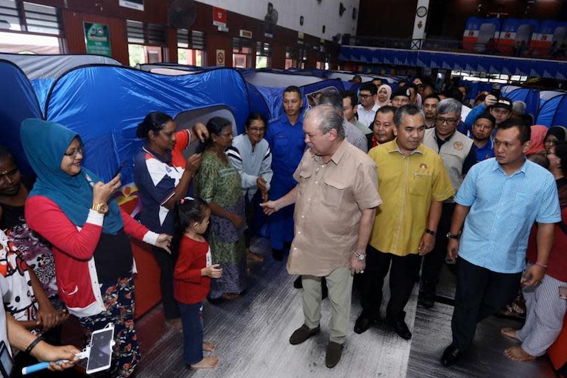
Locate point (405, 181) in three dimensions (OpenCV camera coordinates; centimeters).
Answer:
(81, -5, 212)

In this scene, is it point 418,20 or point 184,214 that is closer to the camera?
point 184,214

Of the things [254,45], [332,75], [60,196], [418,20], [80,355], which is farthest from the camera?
[418,20]

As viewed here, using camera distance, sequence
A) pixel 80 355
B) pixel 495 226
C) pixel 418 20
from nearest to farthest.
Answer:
pixel 80 355 < pixel 495 226 < pixel 418 20

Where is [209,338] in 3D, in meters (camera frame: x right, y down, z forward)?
(-0.53, 1.09, 2.47)

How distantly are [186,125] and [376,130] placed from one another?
1.63 metres

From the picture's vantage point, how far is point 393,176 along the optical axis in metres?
2.14

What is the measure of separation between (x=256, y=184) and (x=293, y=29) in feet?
40.2

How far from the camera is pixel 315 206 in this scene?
2016 mm

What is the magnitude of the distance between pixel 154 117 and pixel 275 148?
1.39m

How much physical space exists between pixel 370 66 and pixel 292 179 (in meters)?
17.7

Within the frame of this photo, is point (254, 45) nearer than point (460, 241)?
No

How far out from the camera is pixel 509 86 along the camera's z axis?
11.5 m

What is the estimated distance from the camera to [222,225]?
8.53 ft

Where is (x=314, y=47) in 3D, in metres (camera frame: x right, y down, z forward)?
(1.52, -6.75, 15.52)

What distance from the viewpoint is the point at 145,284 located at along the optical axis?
2.62m

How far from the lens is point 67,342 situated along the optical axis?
93.6 inches

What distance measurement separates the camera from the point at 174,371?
220 cm

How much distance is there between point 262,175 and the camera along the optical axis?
3171 mm

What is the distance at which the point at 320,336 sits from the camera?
2500mm

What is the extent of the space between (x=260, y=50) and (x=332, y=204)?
1081cm

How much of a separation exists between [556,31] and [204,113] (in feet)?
73.6

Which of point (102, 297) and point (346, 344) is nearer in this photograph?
point (102, 297)
